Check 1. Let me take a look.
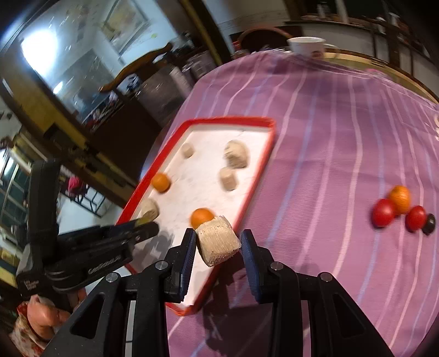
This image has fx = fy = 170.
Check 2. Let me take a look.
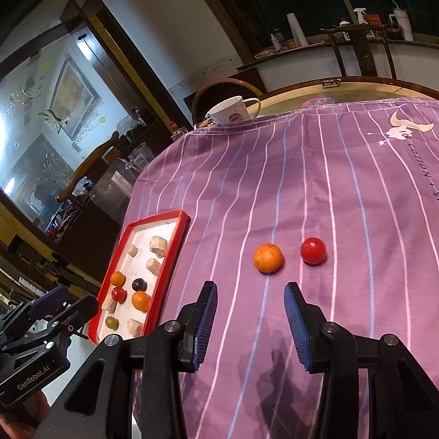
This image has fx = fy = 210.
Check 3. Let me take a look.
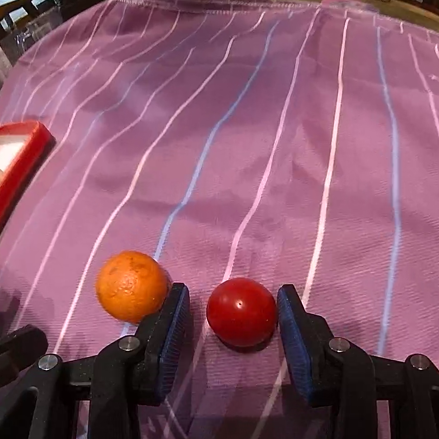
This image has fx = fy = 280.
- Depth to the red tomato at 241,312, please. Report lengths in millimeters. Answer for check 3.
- Estimated at 104 mm.
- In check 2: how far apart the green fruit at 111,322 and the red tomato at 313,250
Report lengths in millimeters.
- Approximately 374 mm.
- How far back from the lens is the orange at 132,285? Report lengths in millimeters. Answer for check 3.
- The depth is 119 mm.
